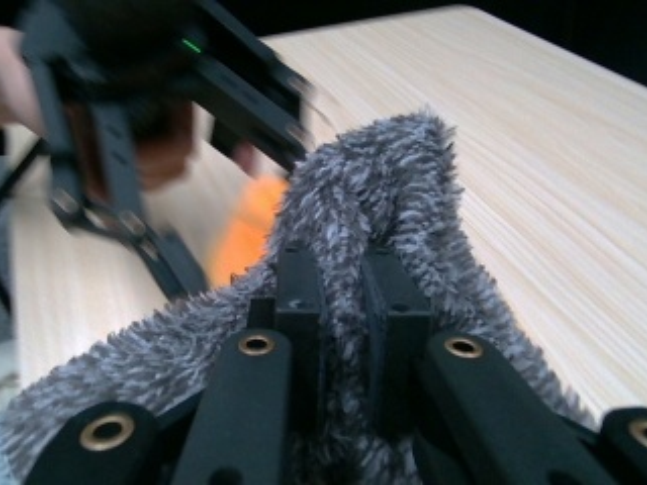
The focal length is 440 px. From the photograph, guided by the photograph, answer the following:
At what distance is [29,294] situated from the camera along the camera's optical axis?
9.70 inches

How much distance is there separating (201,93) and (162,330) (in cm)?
11.1

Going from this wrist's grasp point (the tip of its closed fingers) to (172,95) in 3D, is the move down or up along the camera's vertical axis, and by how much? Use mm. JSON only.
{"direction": "up", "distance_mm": 64}

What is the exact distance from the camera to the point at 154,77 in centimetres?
15.7

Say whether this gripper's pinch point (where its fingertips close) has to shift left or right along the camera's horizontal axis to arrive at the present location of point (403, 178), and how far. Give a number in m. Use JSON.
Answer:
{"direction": "right", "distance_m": 0.018}

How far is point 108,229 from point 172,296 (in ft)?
0.112

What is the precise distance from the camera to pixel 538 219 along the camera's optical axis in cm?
32.6

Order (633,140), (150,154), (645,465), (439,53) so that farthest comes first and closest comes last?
1. (439,53)
2. (633,140)
3. (150,154)
4. (645,465)

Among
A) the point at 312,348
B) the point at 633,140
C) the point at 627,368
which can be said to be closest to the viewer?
the point at 312,348

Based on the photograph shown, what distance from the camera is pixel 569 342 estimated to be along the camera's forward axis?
253mm

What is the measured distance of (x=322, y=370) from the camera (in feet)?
0.257

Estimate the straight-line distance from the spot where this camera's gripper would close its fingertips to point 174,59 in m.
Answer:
0.103

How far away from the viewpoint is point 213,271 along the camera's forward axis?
26.8cm

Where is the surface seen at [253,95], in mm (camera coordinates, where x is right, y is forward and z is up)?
(-27, 169, 57)

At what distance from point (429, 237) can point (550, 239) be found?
25.1cm

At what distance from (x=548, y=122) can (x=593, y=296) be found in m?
0.212

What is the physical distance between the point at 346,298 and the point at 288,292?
0.015 meters

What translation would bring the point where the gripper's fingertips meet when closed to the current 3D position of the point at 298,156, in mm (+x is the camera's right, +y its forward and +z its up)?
(-10, 59, 40)

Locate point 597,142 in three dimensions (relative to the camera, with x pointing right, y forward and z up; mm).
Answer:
(241, 406, 88)

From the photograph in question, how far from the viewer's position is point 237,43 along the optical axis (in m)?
0.172

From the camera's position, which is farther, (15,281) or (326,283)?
(15,281)

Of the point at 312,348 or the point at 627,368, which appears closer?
the point at 312,348

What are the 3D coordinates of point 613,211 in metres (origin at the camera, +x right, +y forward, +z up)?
(0.212, 0.339, 0.023)

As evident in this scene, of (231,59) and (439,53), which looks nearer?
(231,59)

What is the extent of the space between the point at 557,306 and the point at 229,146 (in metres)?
0.211

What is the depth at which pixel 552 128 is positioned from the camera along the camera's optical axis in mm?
419

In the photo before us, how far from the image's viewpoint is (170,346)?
0.279 ft
